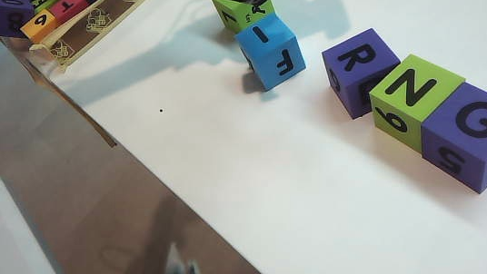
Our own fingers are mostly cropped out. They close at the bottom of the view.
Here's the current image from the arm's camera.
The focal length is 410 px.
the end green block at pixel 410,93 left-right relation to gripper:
right
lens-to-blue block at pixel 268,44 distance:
41.9 centimetres
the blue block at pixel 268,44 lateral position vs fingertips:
4.9 centimetres right
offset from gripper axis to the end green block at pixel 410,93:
15.1 centimetres right, then 7.5 centimetres down
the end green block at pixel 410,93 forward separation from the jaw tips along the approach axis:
22.5 centimetres
